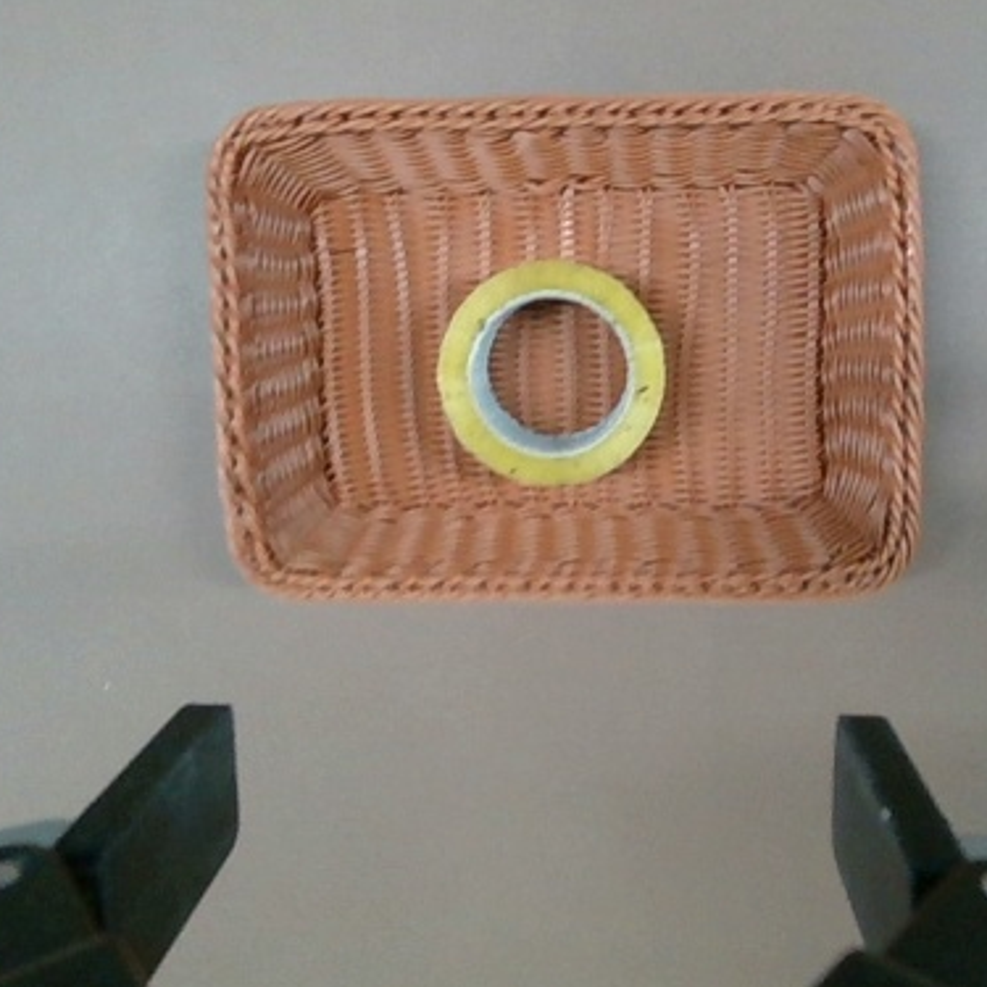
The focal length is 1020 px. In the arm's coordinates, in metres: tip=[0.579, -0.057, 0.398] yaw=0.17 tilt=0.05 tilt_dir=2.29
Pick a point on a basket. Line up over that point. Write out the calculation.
Basket: pixel (759, 217)
Spot straight below the gripper: (601, 481)
Gap right in the image ≈ 0.085 m
Gap up in the image ≈ 0.135 m
Image right, in the arm's axes = (cos(yaw), sin(yaw)) = (cos(0.17), sin(0.17)) = (0.986, 0.169)
Image up, in the arm's axes = (-sin(yaw), cos(yaw)) = (-0.169, 0.986)
Move = gap right · image right + gap up · image up = 0.085 · (0.986, 0.169) + 0.135 · (-0.169, 0.986) = (0.061, 0.147) m
New position = tip + move = (0.579, -0.057) + (0.061, 0.147) = (0.640, 0.090) m
Distance to move = √(0.061² + 0.147²) = 0.159 m
Already lined up (within 0.02 m)? 0.159 ≥ 0.02, so no
